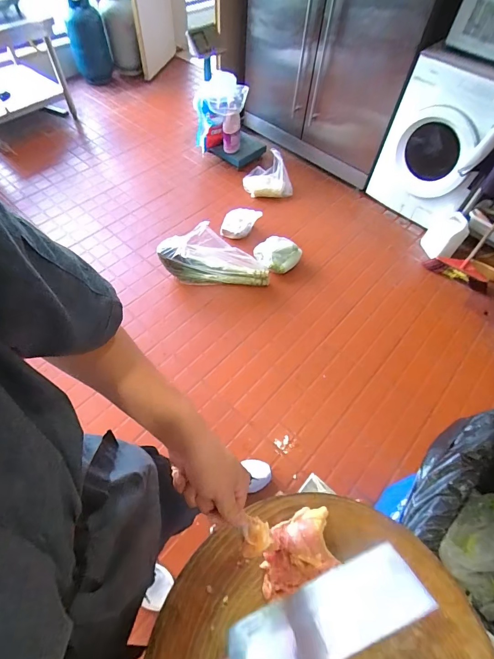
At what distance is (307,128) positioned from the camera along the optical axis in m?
2.261

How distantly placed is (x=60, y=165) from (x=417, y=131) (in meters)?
2.357

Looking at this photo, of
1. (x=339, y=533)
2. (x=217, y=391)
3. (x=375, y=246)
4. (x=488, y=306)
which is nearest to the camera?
(x=339, y=533)

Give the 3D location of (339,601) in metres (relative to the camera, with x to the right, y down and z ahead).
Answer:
(0.104, 0.305, 0.371)

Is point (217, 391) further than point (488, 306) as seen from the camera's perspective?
No

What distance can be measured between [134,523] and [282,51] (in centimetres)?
275.6

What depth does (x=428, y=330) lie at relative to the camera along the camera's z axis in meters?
1.751

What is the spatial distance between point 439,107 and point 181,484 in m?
2.104

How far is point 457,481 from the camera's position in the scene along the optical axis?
0.708 meters

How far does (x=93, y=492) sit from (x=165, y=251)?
4.834 feet

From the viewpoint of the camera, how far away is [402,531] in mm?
507

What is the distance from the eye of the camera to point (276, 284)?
1.905m

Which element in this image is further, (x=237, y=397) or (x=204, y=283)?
(x=204, y=283)

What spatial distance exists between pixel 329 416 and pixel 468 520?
0.640 m

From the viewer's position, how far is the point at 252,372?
1.582 m

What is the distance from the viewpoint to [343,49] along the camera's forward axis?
1926 millimetres

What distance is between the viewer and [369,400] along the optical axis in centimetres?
157.1

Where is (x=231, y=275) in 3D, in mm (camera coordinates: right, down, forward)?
(-84, -296, 1820)

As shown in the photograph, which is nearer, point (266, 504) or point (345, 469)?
point (266, 504)

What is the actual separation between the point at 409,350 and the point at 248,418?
907mm

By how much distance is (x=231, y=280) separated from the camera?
72.27 inches

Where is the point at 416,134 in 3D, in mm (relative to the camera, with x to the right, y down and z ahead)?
(959, -1101, 1866)

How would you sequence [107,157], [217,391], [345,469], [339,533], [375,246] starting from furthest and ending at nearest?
[107,157], [375,246], [217,391], [345,469], [339,533]
